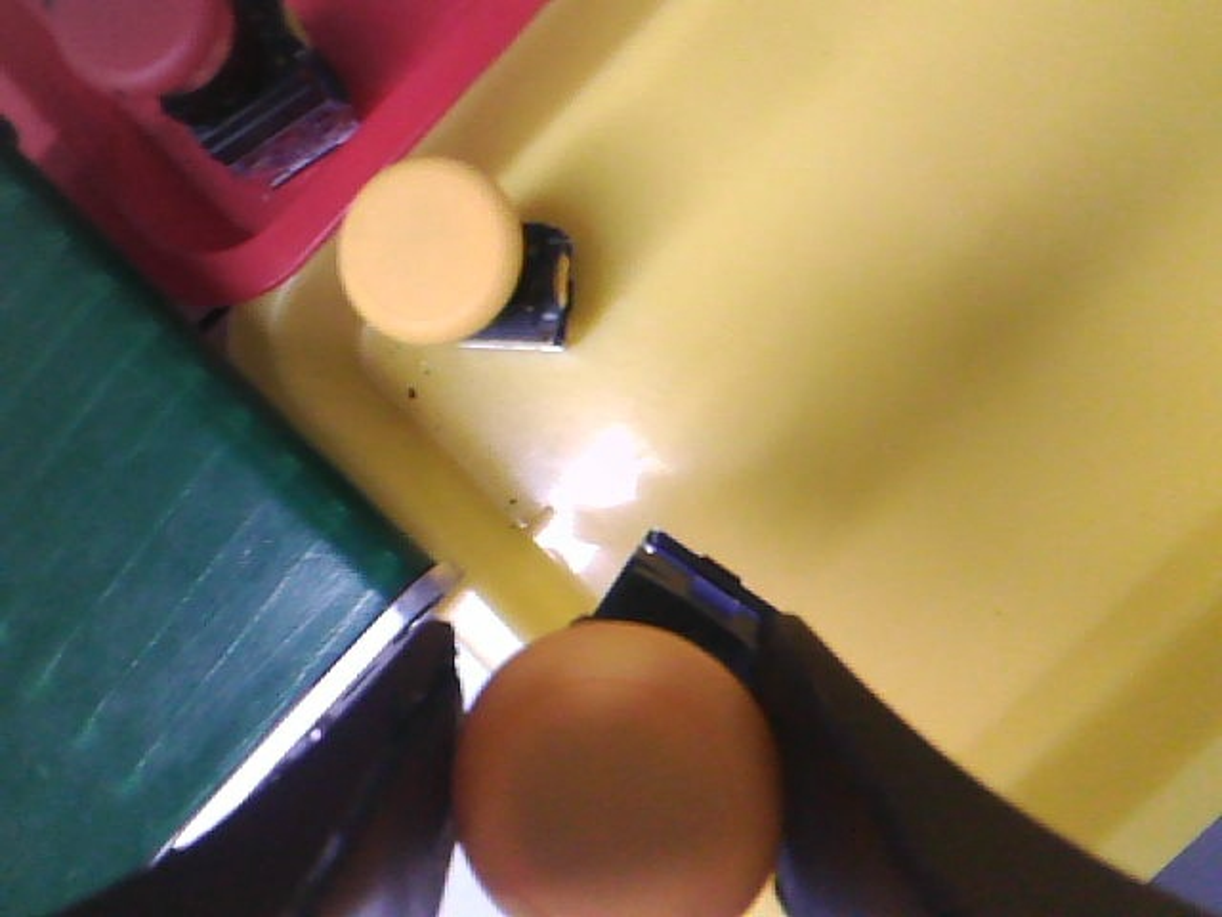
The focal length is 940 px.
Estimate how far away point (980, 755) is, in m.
0.251
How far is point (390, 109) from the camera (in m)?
0.240
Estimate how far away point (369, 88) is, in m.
0.272
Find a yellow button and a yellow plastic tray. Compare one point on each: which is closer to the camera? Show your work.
Yellow button: pixel (430, 234), depth ≈ 19.2 cm
Yellow plastic tray: pixel (892, 358), depth ≈ 25.5 cm
Compare the depths: 19.2 < 25.5
Answer: yellow button
